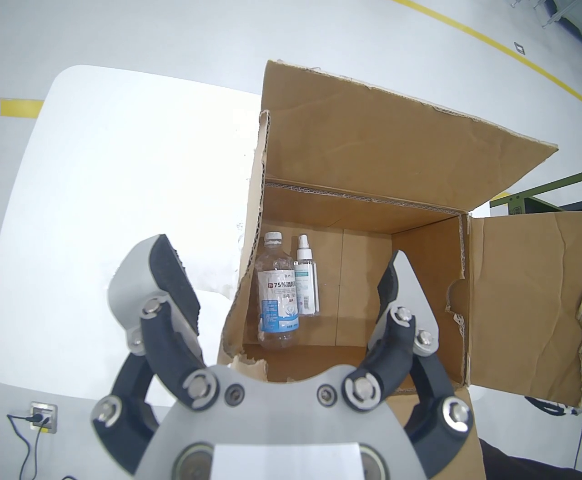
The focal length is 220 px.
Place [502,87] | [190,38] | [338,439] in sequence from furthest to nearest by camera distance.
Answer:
[502,87], [190,38], [338,439]

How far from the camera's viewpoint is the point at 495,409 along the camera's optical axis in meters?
1.11

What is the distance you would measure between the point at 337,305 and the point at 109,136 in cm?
52.4

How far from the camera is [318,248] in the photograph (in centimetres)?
41.8

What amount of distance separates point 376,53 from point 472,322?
1.73 m

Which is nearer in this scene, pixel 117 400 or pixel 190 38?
pixel 117 400

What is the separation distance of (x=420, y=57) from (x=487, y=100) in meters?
0.62

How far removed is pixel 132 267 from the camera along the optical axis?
0.288ft

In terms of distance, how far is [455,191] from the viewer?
257 millimetres

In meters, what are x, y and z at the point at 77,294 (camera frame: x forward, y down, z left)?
(0.336, 0.085, 0.338)

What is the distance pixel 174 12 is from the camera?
1100 millimetres

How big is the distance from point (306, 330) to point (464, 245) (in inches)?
11.05

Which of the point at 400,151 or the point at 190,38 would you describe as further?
the point at 190,38

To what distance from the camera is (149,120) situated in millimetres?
395

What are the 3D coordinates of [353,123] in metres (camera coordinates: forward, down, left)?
(0.181, -0.100, -0.059)

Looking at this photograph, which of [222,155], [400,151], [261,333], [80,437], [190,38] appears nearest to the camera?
[400,151]

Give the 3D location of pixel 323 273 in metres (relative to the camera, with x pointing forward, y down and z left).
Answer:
(0.413, 0.059, -0.075)

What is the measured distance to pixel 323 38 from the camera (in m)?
1.27

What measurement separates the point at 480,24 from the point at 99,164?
9.858 feet

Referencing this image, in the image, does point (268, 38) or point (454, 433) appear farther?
point (268, 38)

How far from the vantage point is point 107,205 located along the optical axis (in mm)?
362

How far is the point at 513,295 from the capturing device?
0.820 feet

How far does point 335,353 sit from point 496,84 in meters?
2.46
